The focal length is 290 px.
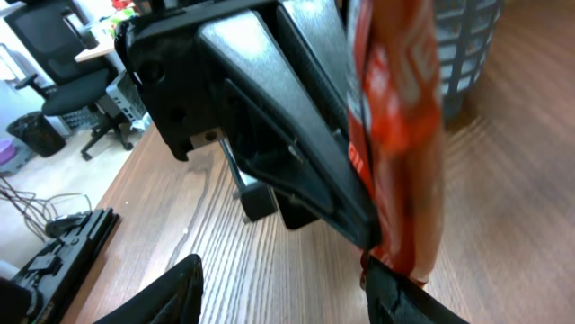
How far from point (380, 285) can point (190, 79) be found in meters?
0.09

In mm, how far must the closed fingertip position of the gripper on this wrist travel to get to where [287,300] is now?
183

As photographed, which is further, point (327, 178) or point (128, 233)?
point (128, 233)

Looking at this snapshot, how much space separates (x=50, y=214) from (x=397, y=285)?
2162mm

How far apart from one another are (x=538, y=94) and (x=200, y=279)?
0.44m

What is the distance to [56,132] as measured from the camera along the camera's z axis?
2268 millimetres

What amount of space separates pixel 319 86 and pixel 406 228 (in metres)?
0.05

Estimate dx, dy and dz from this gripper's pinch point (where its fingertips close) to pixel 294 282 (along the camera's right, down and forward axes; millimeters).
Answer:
(9, 76, 172)

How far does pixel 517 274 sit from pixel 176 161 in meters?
0.43

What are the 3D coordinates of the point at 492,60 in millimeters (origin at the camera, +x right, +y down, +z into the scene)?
(310, -150, 430)

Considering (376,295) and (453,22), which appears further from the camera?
(453,22)

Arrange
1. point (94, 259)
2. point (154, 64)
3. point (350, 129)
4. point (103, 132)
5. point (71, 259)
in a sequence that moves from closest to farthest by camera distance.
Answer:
point (350, 129), point (154, 64), point (71, 259), point (94, 259), point (103, 132)

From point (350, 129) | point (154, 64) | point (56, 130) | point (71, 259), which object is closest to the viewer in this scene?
point (350, 129)

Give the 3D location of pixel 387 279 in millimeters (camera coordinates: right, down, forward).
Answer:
(27, 31, 76)

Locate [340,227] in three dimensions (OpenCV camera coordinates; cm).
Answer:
(1.5, 1.7, 7.7)

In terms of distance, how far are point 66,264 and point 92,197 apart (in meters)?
1.63

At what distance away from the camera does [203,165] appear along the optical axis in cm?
43.5

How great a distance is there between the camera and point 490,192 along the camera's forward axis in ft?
0.91

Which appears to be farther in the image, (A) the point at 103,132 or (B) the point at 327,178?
(A) the point at 103,132

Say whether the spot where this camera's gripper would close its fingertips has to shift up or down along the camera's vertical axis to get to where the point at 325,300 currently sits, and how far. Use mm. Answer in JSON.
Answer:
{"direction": "down", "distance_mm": 83}

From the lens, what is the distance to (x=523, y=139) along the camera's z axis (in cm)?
31.1

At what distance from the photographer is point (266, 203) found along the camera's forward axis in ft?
0.57

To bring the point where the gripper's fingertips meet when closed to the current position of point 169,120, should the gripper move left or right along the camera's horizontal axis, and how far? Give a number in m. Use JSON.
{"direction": "left", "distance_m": 0.044}

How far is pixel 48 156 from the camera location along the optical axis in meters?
2.27

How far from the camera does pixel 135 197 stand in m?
0.42

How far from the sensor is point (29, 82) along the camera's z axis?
1923 mm

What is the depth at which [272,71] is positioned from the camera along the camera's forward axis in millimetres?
82
